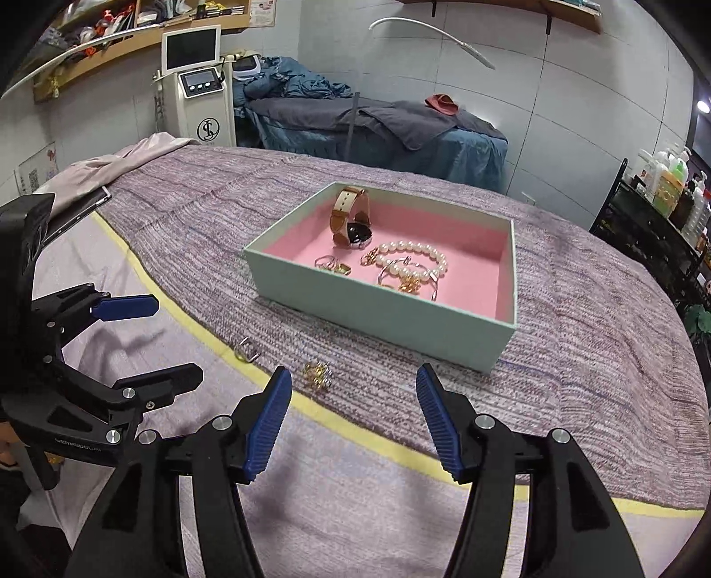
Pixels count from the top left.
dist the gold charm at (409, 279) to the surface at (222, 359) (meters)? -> 0.167 m
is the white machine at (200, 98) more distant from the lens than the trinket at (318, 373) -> yes
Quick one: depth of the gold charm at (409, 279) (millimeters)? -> 235 mm
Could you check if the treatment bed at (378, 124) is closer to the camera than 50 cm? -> no
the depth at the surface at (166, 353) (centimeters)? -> 17.9 cm
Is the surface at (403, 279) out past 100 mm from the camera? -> yes
